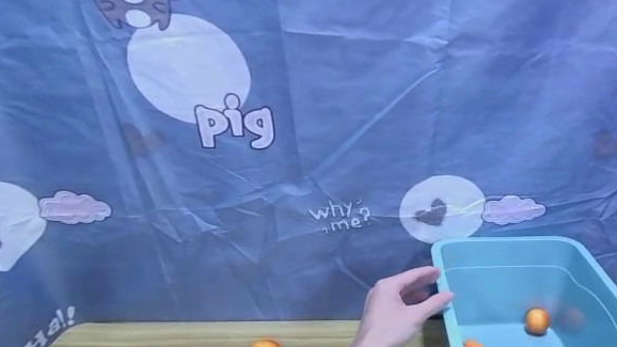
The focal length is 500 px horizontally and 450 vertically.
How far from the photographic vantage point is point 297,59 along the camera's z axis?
0.618m

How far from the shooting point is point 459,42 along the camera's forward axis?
580 mm

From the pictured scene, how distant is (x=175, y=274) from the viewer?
80.5 cm

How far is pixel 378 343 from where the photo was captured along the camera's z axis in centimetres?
48.6

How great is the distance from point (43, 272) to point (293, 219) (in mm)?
372

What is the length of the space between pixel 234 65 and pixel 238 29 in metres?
0.047

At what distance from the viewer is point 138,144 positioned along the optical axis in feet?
2.294

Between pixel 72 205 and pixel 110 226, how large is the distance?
5.4cm

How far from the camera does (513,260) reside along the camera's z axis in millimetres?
691

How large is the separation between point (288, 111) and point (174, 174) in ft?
0.618

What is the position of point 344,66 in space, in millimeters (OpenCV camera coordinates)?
(45, -141, 612)

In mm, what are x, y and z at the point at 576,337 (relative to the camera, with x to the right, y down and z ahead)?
(424, 293, 705)

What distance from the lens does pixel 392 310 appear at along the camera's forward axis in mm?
511

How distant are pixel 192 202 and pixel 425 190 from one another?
32.5 centimetres

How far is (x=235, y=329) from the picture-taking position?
81.0cm

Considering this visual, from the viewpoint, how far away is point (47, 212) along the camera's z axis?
0.771 metres

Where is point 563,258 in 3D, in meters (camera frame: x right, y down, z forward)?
(0.371, 0.136, 0.662)
